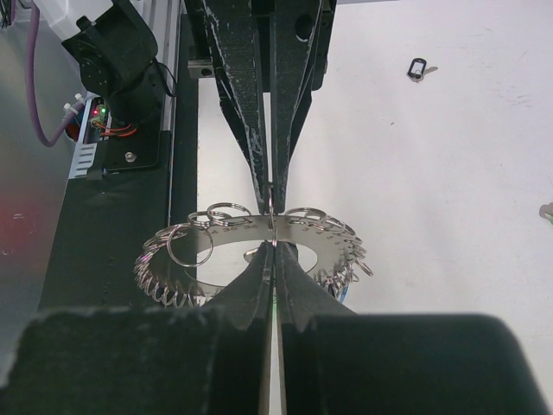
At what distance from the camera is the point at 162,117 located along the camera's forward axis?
46.8 centimetres

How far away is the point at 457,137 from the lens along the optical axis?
454 millimetres

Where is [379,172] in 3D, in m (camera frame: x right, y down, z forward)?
(0.130, -0.050, 0.429)

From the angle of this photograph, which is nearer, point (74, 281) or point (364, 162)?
point (74, 281)

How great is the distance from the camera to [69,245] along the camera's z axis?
15.02 inches

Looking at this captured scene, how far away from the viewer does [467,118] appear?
46.9 centimetres

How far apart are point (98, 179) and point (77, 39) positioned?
0.161m

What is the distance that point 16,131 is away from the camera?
0.472m

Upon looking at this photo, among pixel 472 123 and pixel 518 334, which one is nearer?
pixel 518 334

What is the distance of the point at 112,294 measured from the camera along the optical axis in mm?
354

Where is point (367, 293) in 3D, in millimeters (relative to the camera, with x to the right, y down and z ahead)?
(95, 86, 355)

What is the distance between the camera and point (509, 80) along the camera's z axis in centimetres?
50.5

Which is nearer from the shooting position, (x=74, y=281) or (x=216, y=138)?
(x=74, y=281)

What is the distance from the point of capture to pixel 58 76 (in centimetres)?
52.9

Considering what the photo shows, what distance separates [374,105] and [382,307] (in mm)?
290

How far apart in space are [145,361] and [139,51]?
1.381 ft

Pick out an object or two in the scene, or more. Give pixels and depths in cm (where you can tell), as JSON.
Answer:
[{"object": "keyring", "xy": [174, 251]}, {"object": "key tag", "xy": [416, 66], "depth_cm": 51.7}]

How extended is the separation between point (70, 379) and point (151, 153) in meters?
0.441
